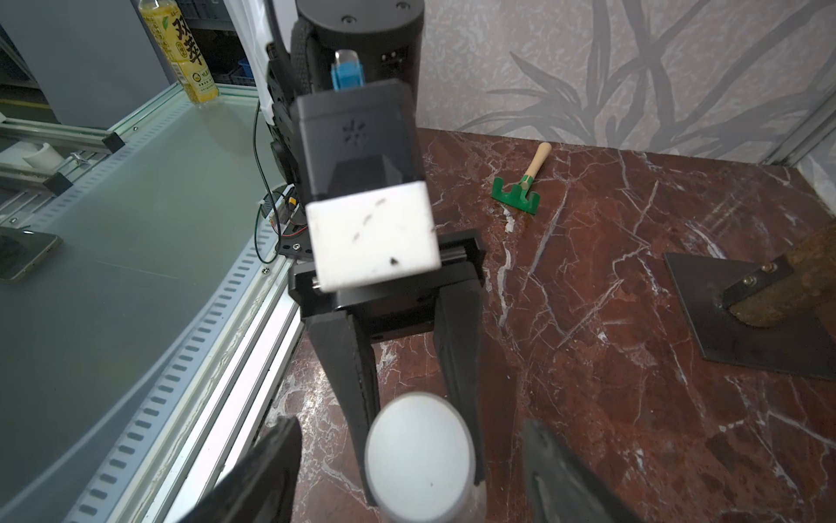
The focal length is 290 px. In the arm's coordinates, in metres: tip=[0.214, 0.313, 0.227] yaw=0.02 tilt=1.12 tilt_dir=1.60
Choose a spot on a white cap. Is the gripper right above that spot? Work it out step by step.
White cap: pixel (419, 457)
Spot straight below the gripper: (410, 438)
Gap right in the image ≈ 0.003 m
Gap up in the image ≈ -0.005 m
Image right, in the arm's axes = (cos(yaw), sin(yaw)) = (cos(0.02), sin(0.02)) = (1.000, 0.020)
Image up, in the arm's axes = (-sin(yaw), cos(yaw)) = (-0.020, 1.000)
Move = gap right * image right + gap up * image up = 0.003 * (1.000, 0.020) + (-0.005) * (-0.020, 1.000) = (0.003, -0.005) m
New position = tip + move = (0.214, 0.313) + (0.003, -0.005) = (0.217, 0.308) m
Distance to move = sqrt(0.003^2 + (-0.005)^2) = 0.006 m
Lined up (within 0.02 m)? 0.006 < 0.02, so yes
